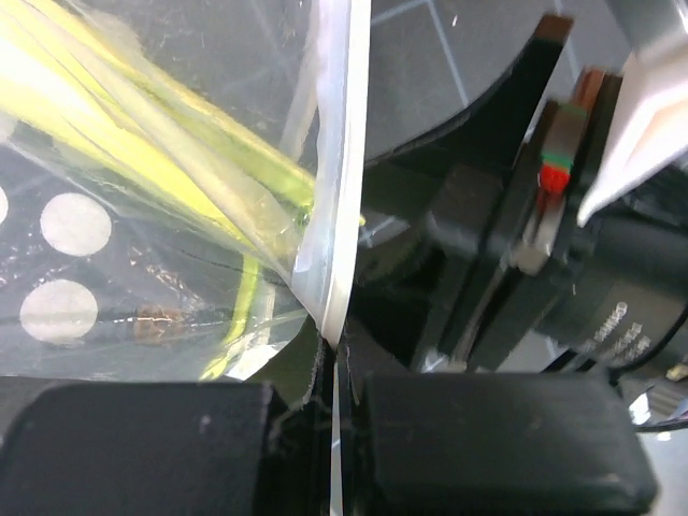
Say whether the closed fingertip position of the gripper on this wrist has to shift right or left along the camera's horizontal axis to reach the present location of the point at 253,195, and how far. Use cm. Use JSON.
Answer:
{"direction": "left", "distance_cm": 4.1}

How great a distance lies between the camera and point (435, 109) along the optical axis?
0.267 m

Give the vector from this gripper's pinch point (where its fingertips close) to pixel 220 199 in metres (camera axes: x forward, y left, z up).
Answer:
(0.046, 0.054, 0.046)

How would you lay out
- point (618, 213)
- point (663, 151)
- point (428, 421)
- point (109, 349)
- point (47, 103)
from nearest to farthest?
point (428, 421), point (663, 151), point (618, 213), point (47, 103), point (109, 349)

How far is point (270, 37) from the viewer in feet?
0.721

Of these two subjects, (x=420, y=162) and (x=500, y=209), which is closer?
(x=500, y=209)

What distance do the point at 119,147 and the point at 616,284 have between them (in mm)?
194

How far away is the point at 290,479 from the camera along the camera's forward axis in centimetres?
5.3

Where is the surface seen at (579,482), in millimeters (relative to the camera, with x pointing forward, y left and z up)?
(30, -17, -16)

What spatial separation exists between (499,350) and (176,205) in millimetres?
154

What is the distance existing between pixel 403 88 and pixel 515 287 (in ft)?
0.615

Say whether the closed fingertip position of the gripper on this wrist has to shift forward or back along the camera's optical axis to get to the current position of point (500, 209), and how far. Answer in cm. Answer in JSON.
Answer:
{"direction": "back", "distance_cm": 6.2}

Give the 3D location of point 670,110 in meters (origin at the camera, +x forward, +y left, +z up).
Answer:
(0.083, -0.065, 0.030)

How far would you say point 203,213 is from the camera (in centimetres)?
19.9

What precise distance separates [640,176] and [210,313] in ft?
0.627

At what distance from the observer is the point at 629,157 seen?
0.291 ft

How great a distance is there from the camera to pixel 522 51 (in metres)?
0.134

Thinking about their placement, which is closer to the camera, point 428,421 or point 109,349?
point 428,421

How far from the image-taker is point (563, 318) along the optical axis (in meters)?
0.120

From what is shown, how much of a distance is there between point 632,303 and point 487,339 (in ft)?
0.128

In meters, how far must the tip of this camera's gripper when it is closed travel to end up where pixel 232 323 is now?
0.091

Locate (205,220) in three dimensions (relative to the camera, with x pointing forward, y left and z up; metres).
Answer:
(0.202, 0.067, 0.019)

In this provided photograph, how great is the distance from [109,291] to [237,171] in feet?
0.283

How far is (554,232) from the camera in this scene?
0.089 metres

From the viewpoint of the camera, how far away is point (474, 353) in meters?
0.136

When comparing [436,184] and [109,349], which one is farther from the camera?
[109,349]

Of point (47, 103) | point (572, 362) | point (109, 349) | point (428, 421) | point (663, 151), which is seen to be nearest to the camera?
point (428, 421)
